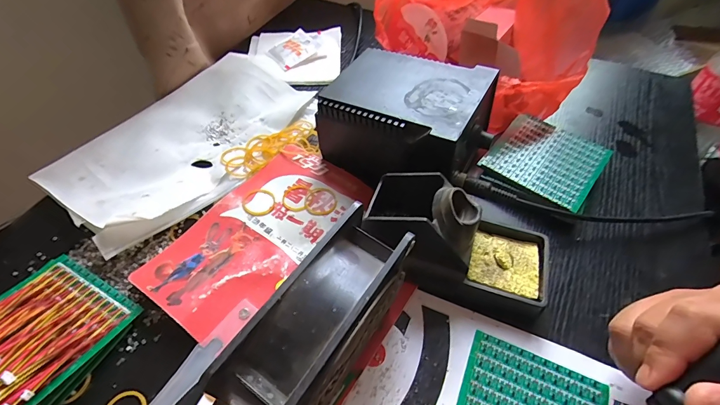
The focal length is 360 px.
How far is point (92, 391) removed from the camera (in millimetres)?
259

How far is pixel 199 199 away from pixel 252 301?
124 mm

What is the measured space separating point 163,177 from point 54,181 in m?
0.108

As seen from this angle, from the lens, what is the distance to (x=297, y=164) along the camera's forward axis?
0.378 meters

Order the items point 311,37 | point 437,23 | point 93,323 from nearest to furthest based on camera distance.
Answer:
point 93,323, point 437,23, point 311,37

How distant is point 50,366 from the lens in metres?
0.245

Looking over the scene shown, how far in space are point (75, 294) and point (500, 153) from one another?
400 millimetres

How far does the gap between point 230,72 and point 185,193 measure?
194 millimetres

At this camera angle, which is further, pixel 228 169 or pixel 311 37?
pixel 311 37

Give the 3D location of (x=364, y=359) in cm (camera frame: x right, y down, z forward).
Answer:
(0.3, 11.8, 27.0)

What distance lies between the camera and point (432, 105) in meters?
0.308

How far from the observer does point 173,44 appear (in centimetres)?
42.4

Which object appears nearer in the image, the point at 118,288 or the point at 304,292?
the point at 304,292

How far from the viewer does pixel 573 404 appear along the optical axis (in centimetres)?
24.9

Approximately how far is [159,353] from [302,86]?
0.333 metres

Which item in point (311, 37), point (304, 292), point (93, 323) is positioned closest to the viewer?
point (304, 292)

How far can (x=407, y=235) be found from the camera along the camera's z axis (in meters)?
0.197

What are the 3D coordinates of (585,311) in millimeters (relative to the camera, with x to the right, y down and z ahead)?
(214, 103, 341)

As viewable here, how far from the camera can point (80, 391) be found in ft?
0.848

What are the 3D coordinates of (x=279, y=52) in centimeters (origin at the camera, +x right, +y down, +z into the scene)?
(-11.2, -20.9, 50.0)

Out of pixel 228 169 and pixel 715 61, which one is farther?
pixel 715 61

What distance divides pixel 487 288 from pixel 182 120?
0.377m

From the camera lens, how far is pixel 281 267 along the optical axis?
0.308 metres
